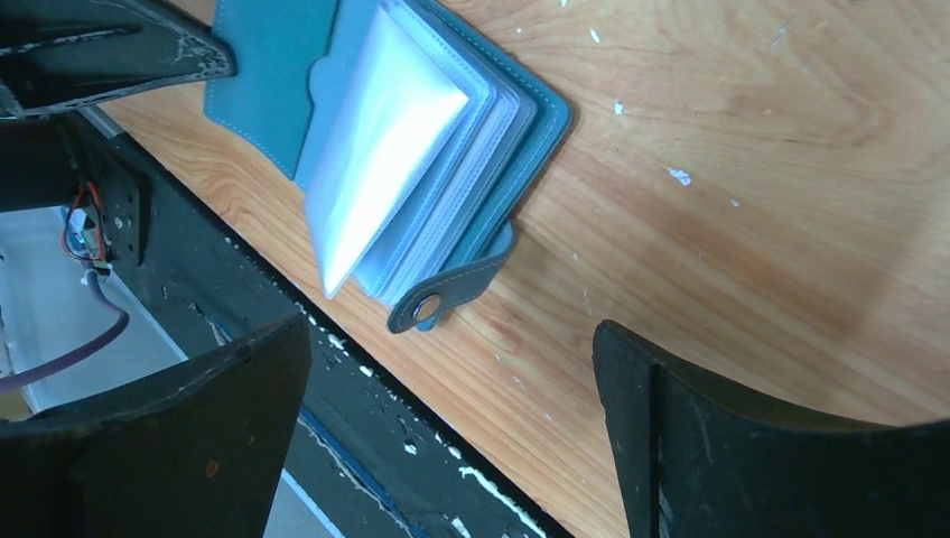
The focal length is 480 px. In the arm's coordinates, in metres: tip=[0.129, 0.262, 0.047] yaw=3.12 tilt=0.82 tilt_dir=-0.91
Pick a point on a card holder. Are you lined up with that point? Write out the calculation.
Card holder: pixel (424, 290)
Where the gripper would land if it went straight down: (506, 294)
Gap right in the picture ≈ -0.004 m
Gap up in the picture ≈ 0.012 m
Picture right, in the arm's axes = (cos(yaw), sin(yaw)) = (cos(3.12), sin(3.12)) = (-1.000, 0.022)
Picture up, in the arm's axes = (-sin(yaw), cos(yaw)) = (-0.022, -1.000)
Move = gap right * picture right + gap up * picture up = -0.004 * (-1.000, 0.022) + 0.012 * (-0.022, -1.000) = (0.004, -0.012) m
Target = tip + move = (0.129, 0.262) + (0.004, -0.012) = (0.133, 0.250) m
Distance to move = sqrt(0.004^2 + (-0.012)^2) = 0.013 m
Lined up (within 0.02 m)? 0.013 < 0.02, so yes
